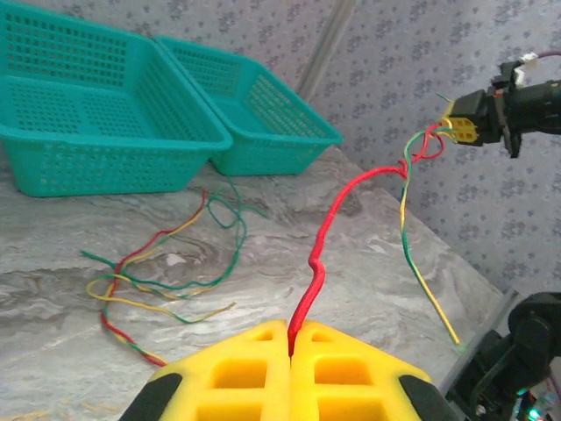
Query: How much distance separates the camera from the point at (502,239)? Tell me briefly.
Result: Around 72.7 centimeters.
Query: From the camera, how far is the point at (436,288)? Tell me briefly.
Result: Somewhere near 59.5 centimeters.
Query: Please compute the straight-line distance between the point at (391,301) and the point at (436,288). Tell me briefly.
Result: Straight line: 12.8 centimeters.
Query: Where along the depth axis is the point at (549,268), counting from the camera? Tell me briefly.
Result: Close to 67.9 centimeters.
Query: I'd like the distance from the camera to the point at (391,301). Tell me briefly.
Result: It's roughly 51.8 centimeters from the lens.
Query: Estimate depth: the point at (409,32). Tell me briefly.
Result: Maybe 79.9 centimeters.
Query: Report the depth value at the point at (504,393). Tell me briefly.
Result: Its depth is about 43.1 centimeters.
